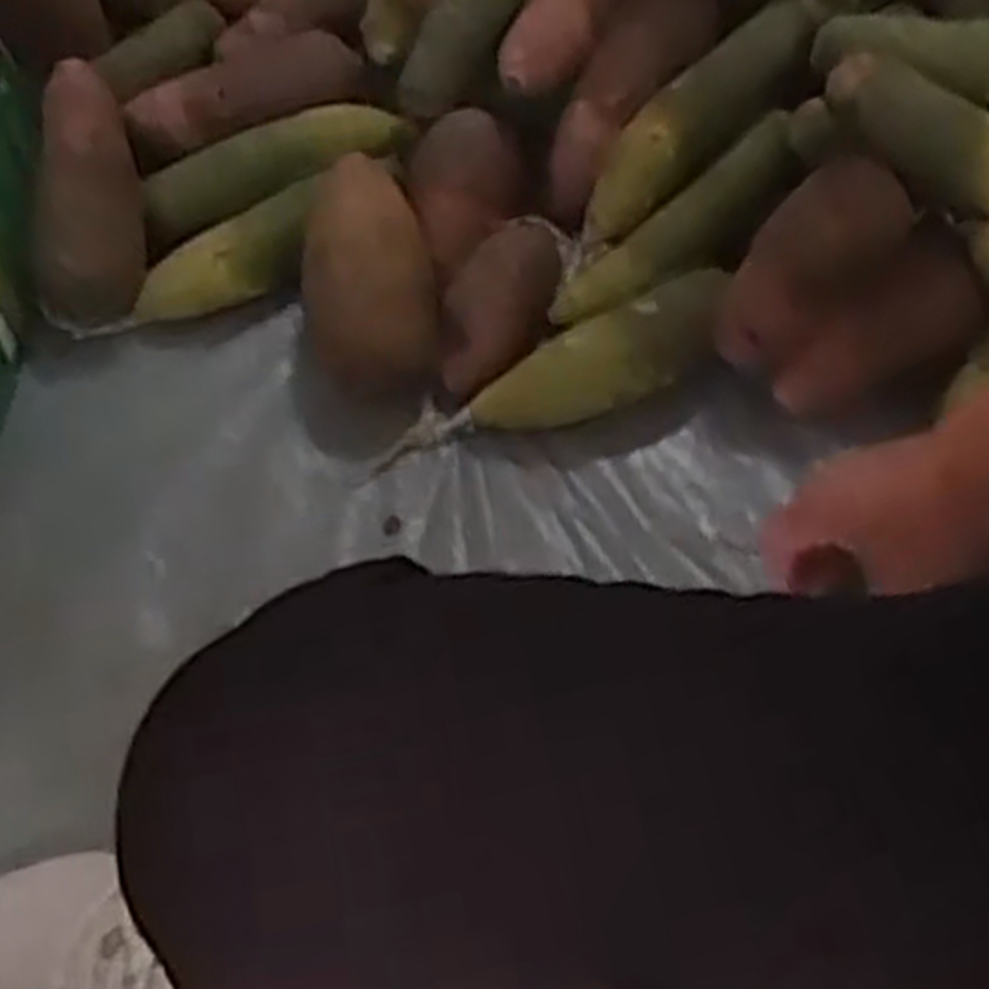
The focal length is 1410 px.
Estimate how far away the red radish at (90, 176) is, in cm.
91.6
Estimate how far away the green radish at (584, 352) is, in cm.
88.8
